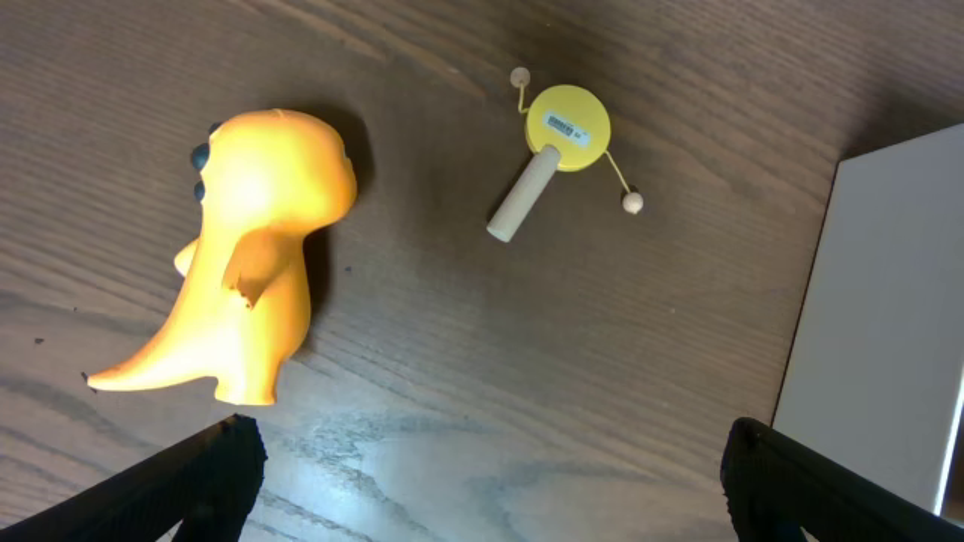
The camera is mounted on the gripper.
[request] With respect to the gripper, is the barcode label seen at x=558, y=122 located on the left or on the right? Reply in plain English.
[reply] That's right.
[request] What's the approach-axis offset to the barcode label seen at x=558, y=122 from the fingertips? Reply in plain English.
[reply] The barcode label seen at x=558, y=122: 218 millimeters.
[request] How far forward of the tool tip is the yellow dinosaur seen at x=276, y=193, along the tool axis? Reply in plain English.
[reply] About 139 millimeters, forward only.
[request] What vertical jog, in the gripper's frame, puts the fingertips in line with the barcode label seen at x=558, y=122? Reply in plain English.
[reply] Shift 26 millimeters up.
